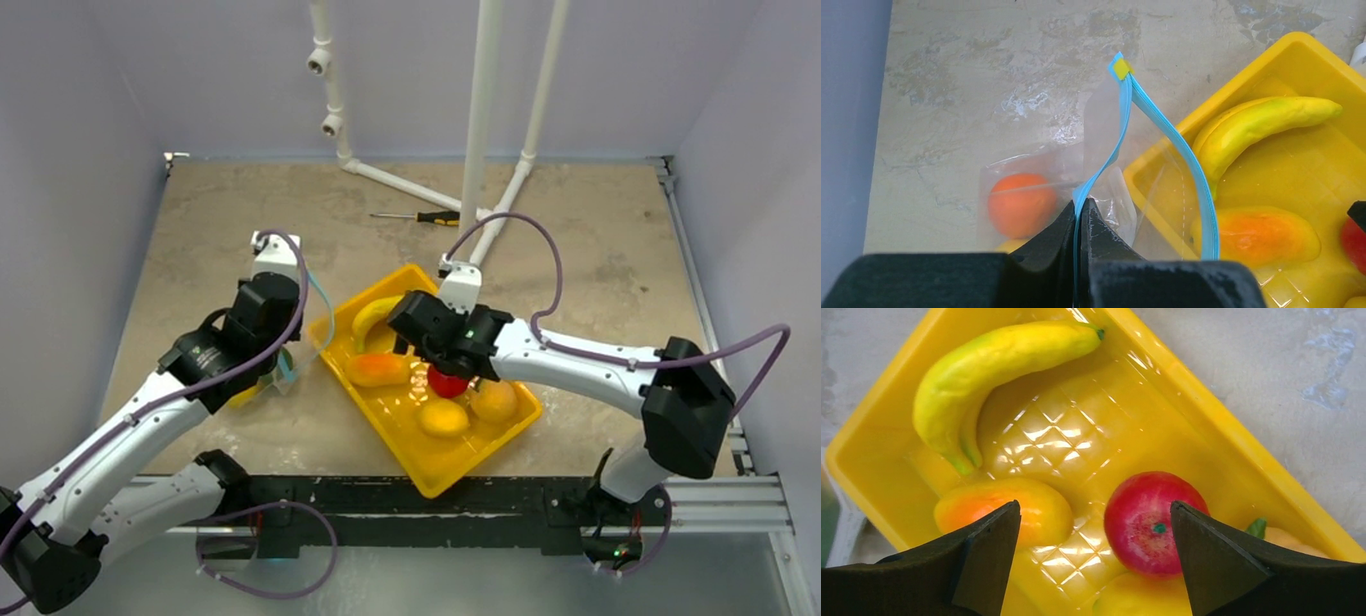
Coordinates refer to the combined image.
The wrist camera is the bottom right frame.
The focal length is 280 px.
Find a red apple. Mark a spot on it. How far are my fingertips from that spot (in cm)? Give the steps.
Where the fingertips would meet: pixel (1095, 515), depth ≈ 14.8 cm
Red apple: pixel (1155, 520), depth ≈ 16.8 cm
Forward = object depth - fingertip depth = 16.8 - 14.8 = 2.0 cm
Right of the fingertips ≈ 3.7 cm
Down from the fingertips ≈ 0.7 cm
Total distance = sqrt(forward^2 + right^2 + down^2) = sqrt(2.0^2 + 3.7^2 + 0.7^2) = 4.3 cm
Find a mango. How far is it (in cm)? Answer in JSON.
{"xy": [1043, 510], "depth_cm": 20.8}
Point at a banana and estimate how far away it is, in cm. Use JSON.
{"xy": [994, 366], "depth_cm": 17.9}
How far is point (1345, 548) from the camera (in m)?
0.161
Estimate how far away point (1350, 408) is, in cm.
20.5
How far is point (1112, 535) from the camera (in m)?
0.183
